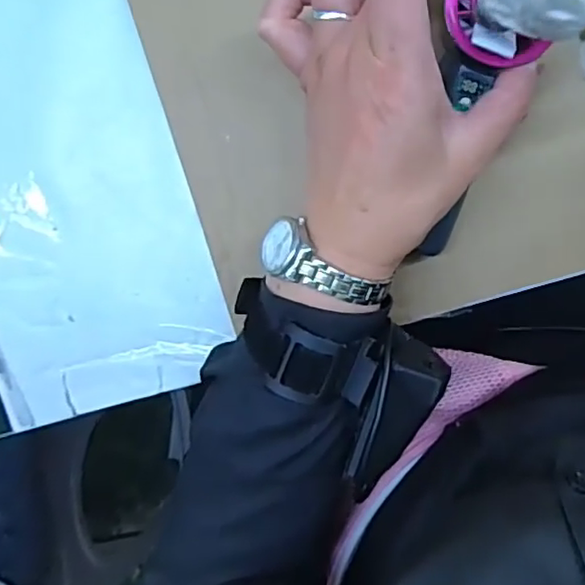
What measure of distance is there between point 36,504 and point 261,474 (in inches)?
19.26

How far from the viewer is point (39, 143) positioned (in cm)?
37.1

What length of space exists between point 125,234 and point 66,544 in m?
0.54

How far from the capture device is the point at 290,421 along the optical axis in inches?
11.65

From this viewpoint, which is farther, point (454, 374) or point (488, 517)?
point (454, 374)

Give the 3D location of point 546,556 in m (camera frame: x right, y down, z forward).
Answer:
(0.089, 0.089, 0.207)

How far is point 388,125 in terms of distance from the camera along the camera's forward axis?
234mm

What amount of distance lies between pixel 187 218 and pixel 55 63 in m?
0.12

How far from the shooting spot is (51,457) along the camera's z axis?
0.74 metres

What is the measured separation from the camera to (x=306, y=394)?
0.29m

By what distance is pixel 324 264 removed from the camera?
271 millimetres

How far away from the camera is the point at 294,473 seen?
0.31m

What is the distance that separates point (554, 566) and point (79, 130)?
32.1 centimetres

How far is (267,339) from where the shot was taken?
0.957ft

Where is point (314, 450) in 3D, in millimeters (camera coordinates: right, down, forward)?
(15, 73, 307)

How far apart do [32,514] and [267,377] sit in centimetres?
51.0

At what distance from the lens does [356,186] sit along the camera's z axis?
0.26 m

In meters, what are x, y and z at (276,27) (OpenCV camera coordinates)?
(-0.006, -0.120, 0.262)

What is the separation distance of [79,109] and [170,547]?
235 mm
